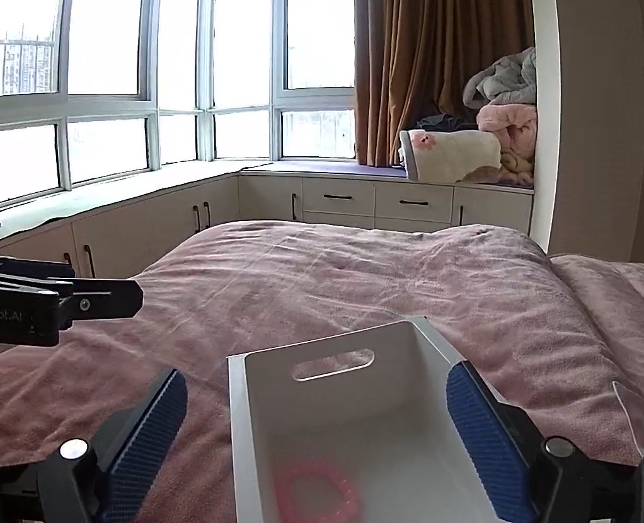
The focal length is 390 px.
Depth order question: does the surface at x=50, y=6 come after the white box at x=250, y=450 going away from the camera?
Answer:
Yes.
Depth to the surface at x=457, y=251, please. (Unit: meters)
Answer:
0.699 m.
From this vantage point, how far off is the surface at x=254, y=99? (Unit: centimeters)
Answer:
243.6 cm.
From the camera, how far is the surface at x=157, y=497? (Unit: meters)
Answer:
0.264 m.
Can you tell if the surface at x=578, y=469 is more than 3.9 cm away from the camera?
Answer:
Yes.
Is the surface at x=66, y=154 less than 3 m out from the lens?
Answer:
Yes.
